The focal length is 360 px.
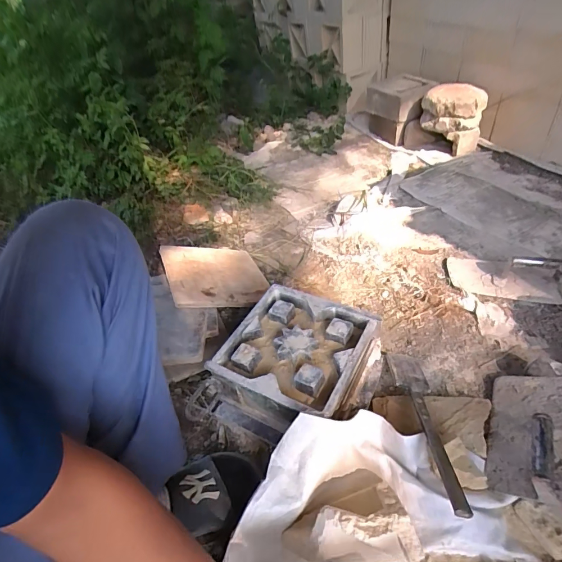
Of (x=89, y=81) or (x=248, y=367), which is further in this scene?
(x=89, y=81)

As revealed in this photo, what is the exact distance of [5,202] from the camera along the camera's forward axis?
121.0 centimetres

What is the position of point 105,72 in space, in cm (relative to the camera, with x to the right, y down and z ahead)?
(-54.3, -64.8, 113.3)

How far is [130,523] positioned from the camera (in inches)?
12.63

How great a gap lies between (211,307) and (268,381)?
0.293 m

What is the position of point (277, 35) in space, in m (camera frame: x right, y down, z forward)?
(-0.019, -1.299, 1.932)

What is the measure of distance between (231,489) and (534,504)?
434 mm

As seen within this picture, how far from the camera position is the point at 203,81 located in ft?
4.410

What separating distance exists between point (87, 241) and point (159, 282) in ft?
1.700

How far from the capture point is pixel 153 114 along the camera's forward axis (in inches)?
54.48

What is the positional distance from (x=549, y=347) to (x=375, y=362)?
348 millimetres

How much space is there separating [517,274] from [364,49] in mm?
1300

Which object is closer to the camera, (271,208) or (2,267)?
(2,267)

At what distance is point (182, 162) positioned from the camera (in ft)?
4.159

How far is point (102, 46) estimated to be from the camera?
1.098 m

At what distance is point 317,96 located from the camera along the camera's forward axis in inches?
68.68

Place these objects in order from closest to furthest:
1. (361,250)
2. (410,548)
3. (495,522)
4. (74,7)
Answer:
(410,548) → (495,522) → (361,250) → (74,7)

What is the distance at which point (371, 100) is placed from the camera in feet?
4.974

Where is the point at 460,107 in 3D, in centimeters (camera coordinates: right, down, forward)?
(63.5, -61.3, 129.0)

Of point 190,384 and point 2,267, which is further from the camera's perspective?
point 190,384

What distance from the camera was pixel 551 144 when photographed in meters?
1.223

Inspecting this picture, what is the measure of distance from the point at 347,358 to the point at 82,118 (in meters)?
1.096

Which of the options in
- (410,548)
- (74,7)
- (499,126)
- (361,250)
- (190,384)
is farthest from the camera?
(499,126)
